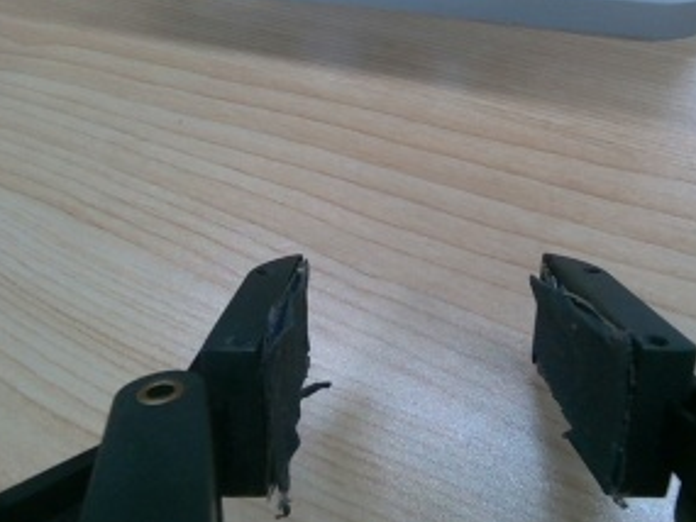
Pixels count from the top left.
is the camera less than 4cm away from the point at (548,276) Answer: nope
Of the point at (526,489) and the point at (355,18), which lies nearer to the camera? Answer: point at (526,489)
Which one is deeper in the image, the point at (360,374) or the point at (694,398)? Answer: point at (360,374)
